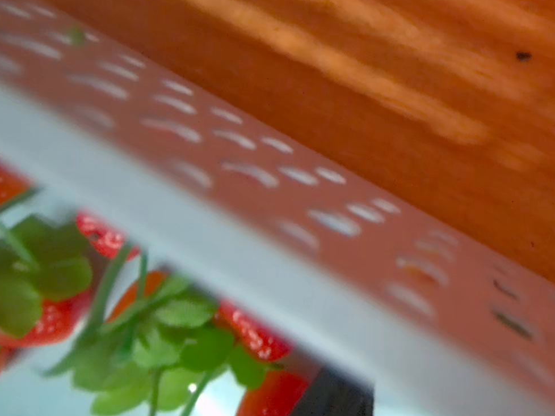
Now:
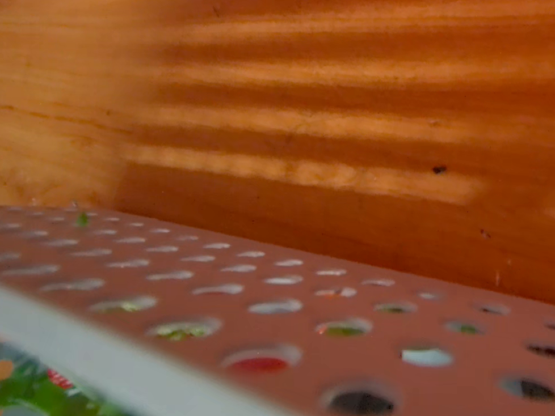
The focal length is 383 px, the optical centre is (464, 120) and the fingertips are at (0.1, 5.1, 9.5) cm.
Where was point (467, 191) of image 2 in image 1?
[549, 85]
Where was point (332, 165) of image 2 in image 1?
[389, 17]
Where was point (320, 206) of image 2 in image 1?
[366, 58]
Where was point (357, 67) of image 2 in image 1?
out of view
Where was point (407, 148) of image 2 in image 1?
[488, 24]
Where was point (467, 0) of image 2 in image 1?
out of view
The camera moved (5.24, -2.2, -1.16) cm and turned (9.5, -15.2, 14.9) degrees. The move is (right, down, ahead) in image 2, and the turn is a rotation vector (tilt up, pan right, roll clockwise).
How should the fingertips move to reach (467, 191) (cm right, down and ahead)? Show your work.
In image 1: (549, 85)
Lens distortion: small
Without the rotation = (549, 85) rotated by (-9.5, 15.2, -14.9) degrees = (658, 111)
Disparity in x = 658 − 467 = 191 px
Pixels from centre = 658 − 464 = 194 px
Depth = (focal length × move right − pixels from centre × move ahead) / disparity = (383 × 5.24 − 194 × (-1.16)) / 191 = (2006.92 − (-225.04)) / 191 = 2231.96 / 191 = 11.7 cm
Right of the camera ≈ 0.1 cm
Down from the camera ≈ 2.0 cm
Offset = (right, down, depth) − fingertips = (0.1, 2.0, 11.7) − (0.1, 5.1, 9.5) = (0.0, -3.1, 2.2) cm
Is that point where the fingertips would close? no
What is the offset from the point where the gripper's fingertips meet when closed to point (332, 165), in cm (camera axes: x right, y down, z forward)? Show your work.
In image 1: (389, 17)
Lens distortion: small
Without the rotation = (389, 17) rotated by (-9.5, 15.2, -14.9) degrees = (477, 93)
Disparity in x = 477 − 332 = 145 px
Pixels from centre = 477 − 464 = 13 px
Depth = (focal length × move right − pixels from centre × move ahead) / disparity = (383 × 5.24 − 13 × (-1.16)) / 145 = (2006.92 − (-15.08)) / 145 = 2022 / 145 = 13.9 cm
Right of the camera = (x − centre x) × depth / focal length = (332 − 464) × 13.9 / 383 = -4.8 cm
Down from the camera = (y − centre y) × depth / focal length = (165 − 120) × 13.9 / 383 = 1.6 cm
Offset = (right, down, depth) − fingertips = (-4.8, 1.6, 13.9) − (0.1, 5.1, 9.5) = (-4.9, -3.5, 4.4) cm
Is that point where the fingertips would close? no
